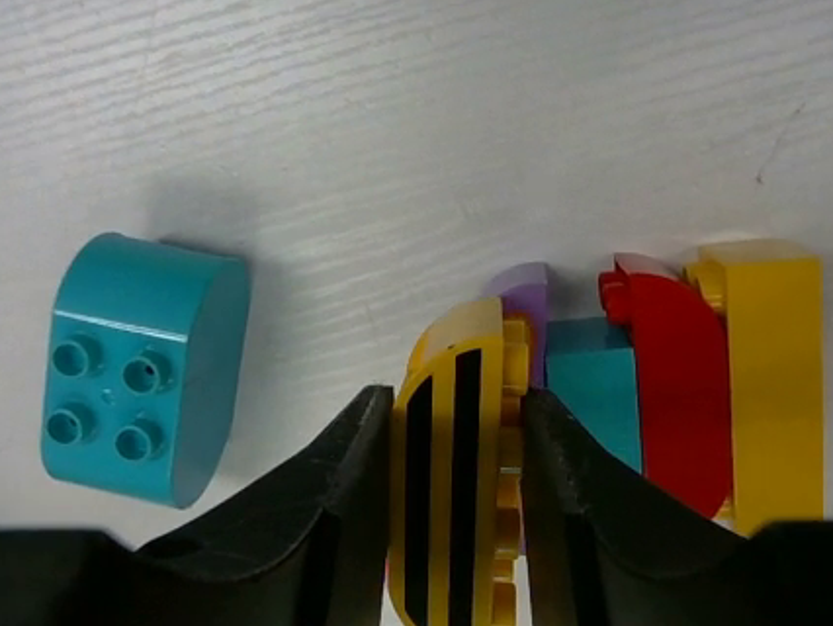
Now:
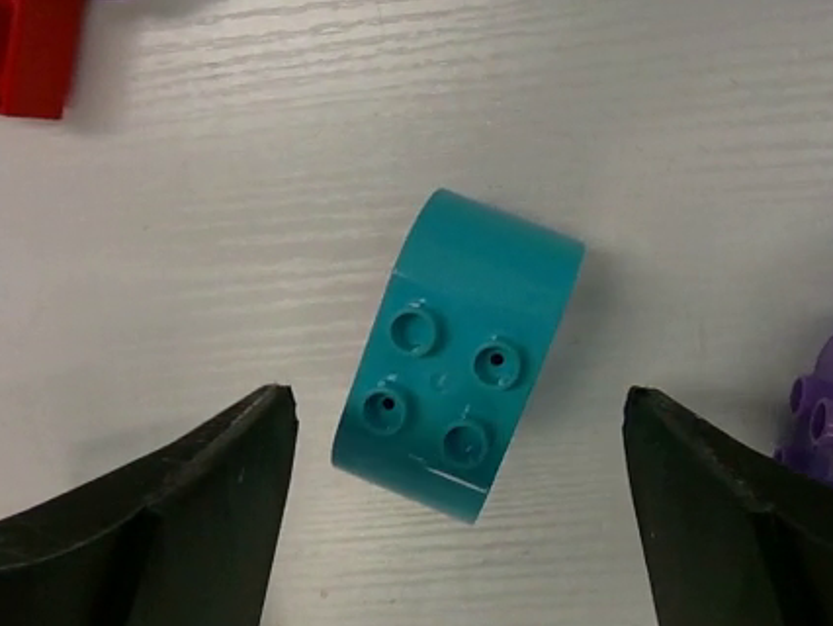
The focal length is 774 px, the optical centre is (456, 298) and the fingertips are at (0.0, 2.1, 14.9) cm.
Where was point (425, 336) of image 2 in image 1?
[83, 361]
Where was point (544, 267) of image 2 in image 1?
[180, 285]
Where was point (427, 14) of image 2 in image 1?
[87, 83]
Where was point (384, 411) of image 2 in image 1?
[70, 427]
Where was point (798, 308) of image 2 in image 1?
[443, 280]
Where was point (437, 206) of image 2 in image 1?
[91, 249]
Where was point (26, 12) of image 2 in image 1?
out of view
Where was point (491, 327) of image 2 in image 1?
[136, 344]
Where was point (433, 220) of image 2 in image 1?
[86, 262]
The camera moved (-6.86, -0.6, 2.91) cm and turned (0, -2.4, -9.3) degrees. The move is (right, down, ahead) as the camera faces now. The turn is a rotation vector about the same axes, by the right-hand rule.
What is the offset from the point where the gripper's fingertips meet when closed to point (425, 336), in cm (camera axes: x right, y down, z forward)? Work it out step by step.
Same point in image 1: (83, 361)
Lens distortion: small
With the camera's turn undone = (83, 361) rotated by (0, 2.4, 9.3) degrees = (117, 302)
Disparity in x = 117 − 425 = -308 px
Pixels from centre = 117 − 456 = -339 px
Depth = (focal length × move right − pixels from centre × move ahead) / disparity = (774 × (-6.86) − (-339) × 2.91) / (-308) = (-5309.64 − (-986.49)) / (-308) = -4323.15 / (-308) = 14.0 cm
Right of the camera = (x − centre x) × depth / focal length = (425 − 456) × 14.0 / 774 = -0.6 cm
Down from the camera = (y − centre y) × depth / focal length = (336 − 298) × 14.0 / 774 = 0.7 cm
Offset = (right, down, depth) − fingertips = (-0.6, 0.7, 14.0) − (0.0, 2.1, 14.9) = (-0.6, -1.4, -0.9) cm
Between the fingers? maybe
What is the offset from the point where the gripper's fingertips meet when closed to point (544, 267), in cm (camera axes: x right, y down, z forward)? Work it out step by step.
Same point in image 1: (180, 285)
Lens distortion: small
With the camera's turn undone = (180, 285) rotated by (0, 2.4, 9.3) degrees = (222, 244)
Disparity in x = 222 − 544 = -322 px
Pixels from centre = 222 − 456 = -234 px
Depth = (focal length × move right − pixels from centre × move ahead) / disparity = (774 × (-6.86) − (-234) × 2.91) / (-322) = (-5309.64 − (-680.94)) / (-322) = -4628.7 / (-322) = 14.4 cm
Right of the camera = (x − centre x) × depth / focal length = (544 − 456) × 14.4 / 774 = 1.6 cm
Down from the camera = (y − centre y) × depth / focal length = (267 − 298) × 14.4 / 774 = -0.6 cm
Offset = (right, down, depth) − fingertips = (1.6, -0.6, 14.4) − (0.0, 2.1, 14.9) = (1.6, -2.7, -0.5) cm
Between the fingers? no
